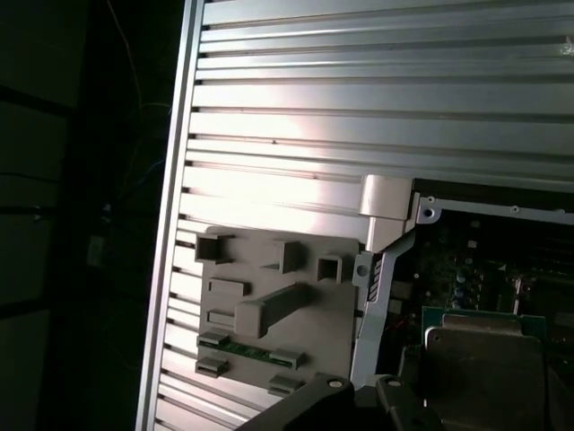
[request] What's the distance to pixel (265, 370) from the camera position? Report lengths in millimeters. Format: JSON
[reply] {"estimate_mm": 376}
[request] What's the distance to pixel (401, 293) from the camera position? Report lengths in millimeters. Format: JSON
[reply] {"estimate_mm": 272}
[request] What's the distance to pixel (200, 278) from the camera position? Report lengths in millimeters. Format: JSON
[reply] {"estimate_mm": 420}
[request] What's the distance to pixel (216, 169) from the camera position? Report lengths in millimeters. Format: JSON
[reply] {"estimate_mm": 412}
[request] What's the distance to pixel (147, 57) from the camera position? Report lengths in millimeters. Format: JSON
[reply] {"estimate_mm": 1401}
